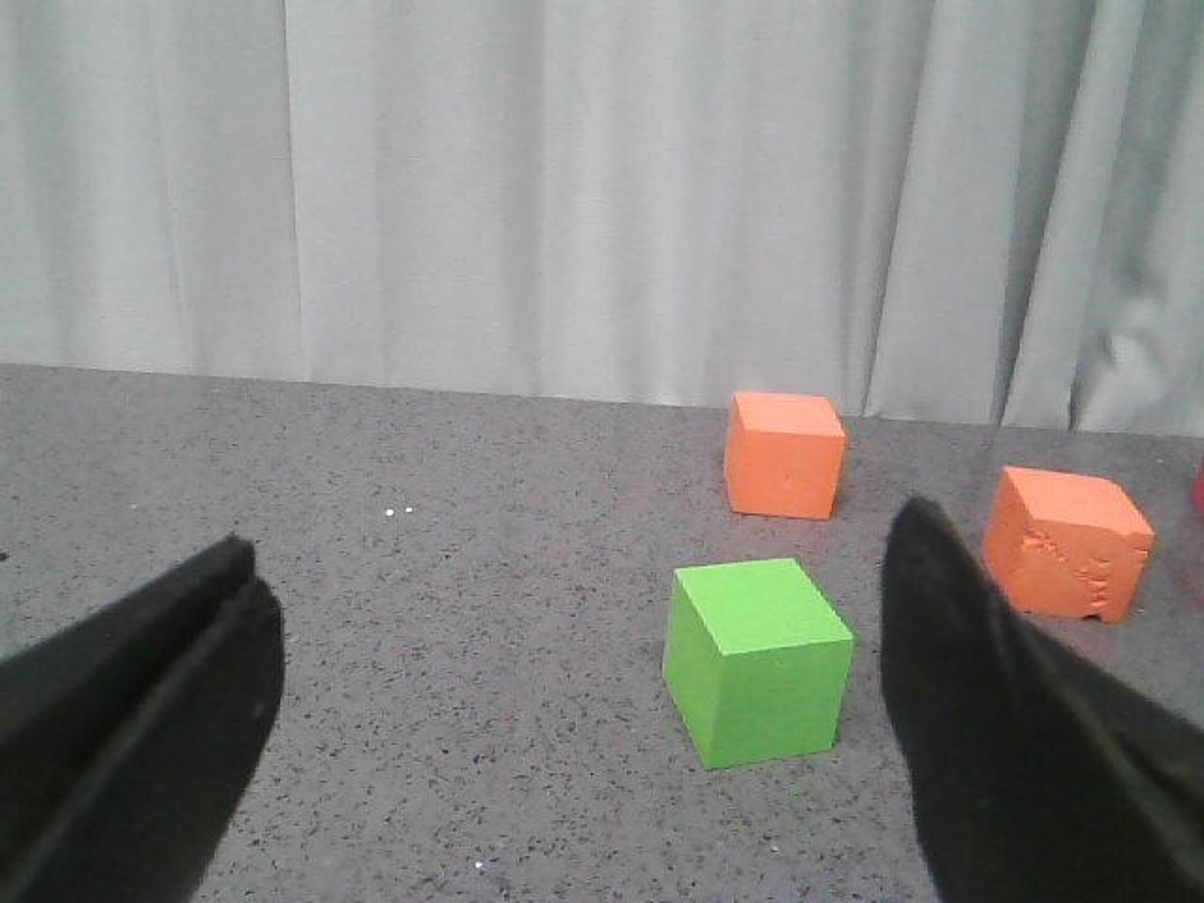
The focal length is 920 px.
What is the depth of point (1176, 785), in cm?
6.4
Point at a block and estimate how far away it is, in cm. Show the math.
Location: (759, 649)
Endpoints: (749, 563), (767, 758)
Span in pixels = sqrt((767 - 749)**2 + (758 - 563)**2) = 196 px
Physical span ~ 8.3 cm
Depth = focal length * physical span / span in pixels = 920 * 8.3 / 196 = 39.0 cm
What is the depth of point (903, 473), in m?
0.653
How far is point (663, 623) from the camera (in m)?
0.481
